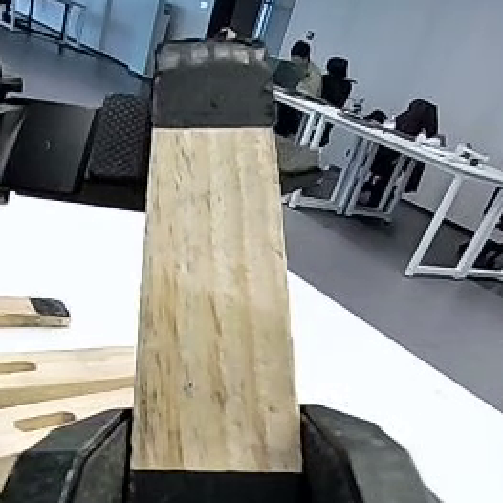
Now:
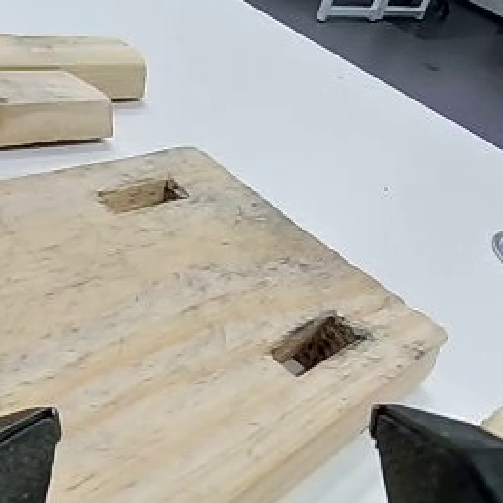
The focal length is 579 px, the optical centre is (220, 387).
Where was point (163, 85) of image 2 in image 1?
hidden
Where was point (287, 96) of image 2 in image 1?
[394, 414]
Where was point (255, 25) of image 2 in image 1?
[365, 340]
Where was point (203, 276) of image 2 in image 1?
out of view
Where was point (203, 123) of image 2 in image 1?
hidden
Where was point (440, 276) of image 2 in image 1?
out of view
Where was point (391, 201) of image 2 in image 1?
out of view
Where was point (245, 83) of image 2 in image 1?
[357, 400]
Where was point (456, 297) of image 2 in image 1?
out of view
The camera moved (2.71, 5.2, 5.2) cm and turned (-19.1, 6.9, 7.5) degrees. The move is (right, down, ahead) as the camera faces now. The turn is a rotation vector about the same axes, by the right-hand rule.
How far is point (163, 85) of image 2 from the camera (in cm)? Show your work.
Same point in image 1: hidden, so can't triangulate
Estimated depth ~ 35.4 cm
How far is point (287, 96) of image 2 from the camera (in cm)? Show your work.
Same point in image 1: (394, 414)
Lens distortion: small
Corrected for the turn = (394, 414) rotated by (19.1, -6.9, -7.5) degrees = (315, 199)
Parallax in y = 199 - 96 = 103 px
Pixels from centre = 199 - 387 = -188 px
Depth = (focal length * move down - pixels from centre * move ahead) / parallax = (579 * 5.2 - (-188) * 5.2) / 103 = (3010.8 - (-977.6)) / 103 = 3988.4 / 103 = 38.7 cm
